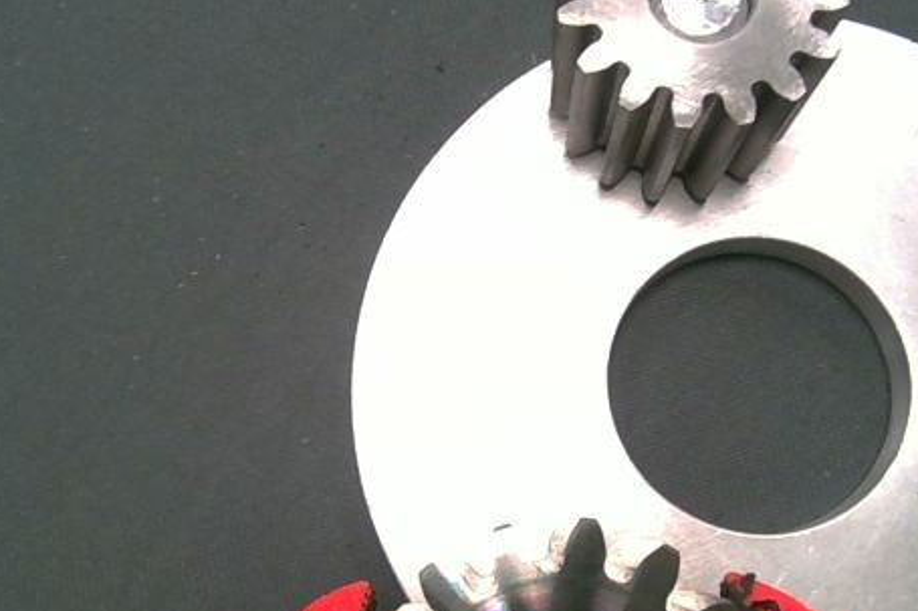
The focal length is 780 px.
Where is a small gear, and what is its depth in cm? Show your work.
Location: (695, 43)
Opposite edges: (553, 67), (828, 67)
Span in the image = 828 - 553 = 275 px
Real span ~ 4.2 cm
Distance = focal length * real span / span in the image = 780 * 4.2 / 275 = 11.9 cm
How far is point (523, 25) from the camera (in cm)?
15.2
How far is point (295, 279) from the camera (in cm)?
14.2
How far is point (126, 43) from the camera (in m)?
0.150
